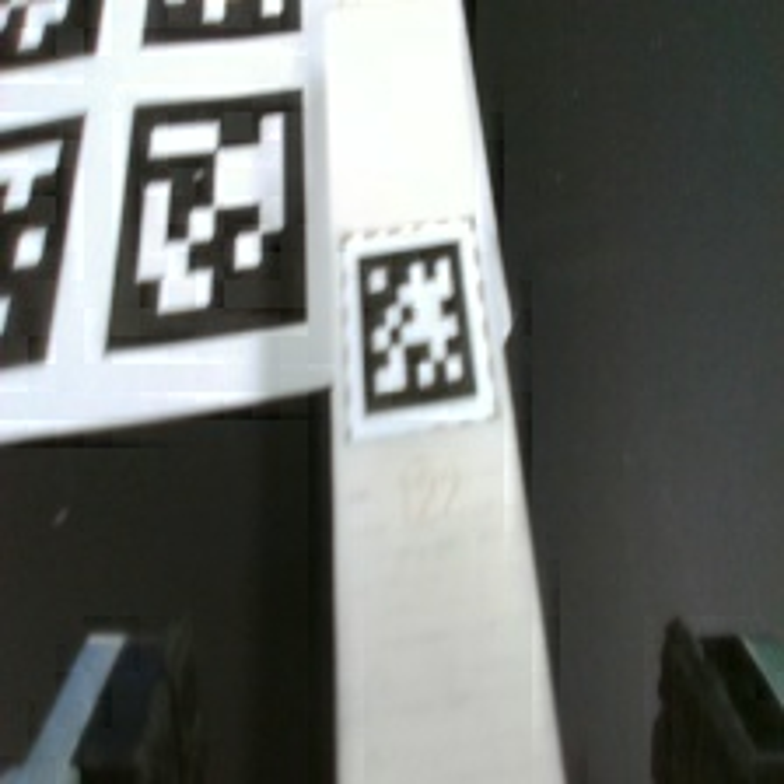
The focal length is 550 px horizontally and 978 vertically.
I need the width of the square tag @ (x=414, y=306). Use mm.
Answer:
25 millimeters
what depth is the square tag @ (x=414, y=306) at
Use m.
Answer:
0.100 meters
